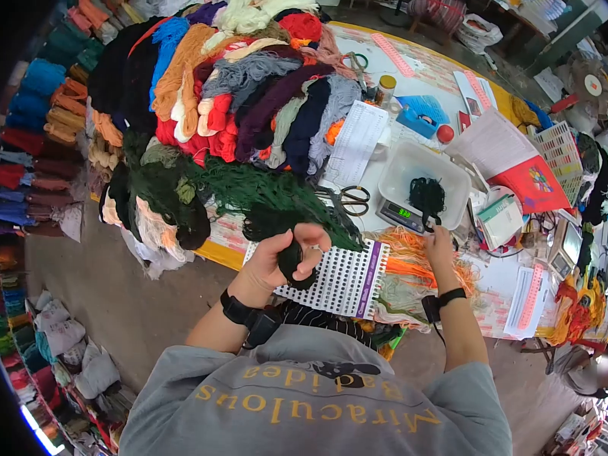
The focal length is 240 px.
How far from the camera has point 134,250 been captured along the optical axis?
3.935ft

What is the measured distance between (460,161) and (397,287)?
530mm

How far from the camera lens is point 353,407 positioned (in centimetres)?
19.7

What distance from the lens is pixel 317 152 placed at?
63.4 cm

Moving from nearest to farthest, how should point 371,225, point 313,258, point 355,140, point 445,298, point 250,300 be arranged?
point 313,258 < point 250,300 < point 445,298 < point 355,140 < point 371,225

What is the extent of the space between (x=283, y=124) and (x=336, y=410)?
2.006 ft

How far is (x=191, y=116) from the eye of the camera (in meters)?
0.549

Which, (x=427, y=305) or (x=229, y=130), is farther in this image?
(x=229, y=130)

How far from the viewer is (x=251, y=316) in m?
0.346

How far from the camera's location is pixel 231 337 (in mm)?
341

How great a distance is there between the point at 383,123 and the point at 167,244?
845mm

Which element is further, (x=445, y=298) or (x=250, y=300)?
(x=445, y=298)

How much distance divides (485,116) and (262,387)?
82.1cm

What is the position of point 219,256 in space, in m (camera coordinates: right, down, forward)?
(-0.299, 0.099, 0.786)

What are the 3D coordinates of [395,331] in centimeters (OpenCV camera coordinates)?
(48.1, 55.8, 110.0)

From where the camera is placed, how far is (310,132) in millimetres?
592

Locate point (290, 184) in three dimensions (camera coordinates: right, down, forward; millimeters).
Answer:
(-44, -139, 737)

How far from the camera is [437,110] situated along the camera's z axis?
746 mm

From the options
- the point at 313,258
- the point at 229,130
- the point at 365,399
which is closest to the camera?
the point at 365,399

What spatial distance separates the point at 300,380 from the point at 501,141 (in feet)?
2.767

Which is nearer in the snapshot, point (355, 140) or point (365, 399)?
point (365, 399)

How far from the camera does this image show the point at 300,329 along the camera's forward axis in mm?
505

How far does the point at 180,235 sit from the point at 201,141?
34.7 cm
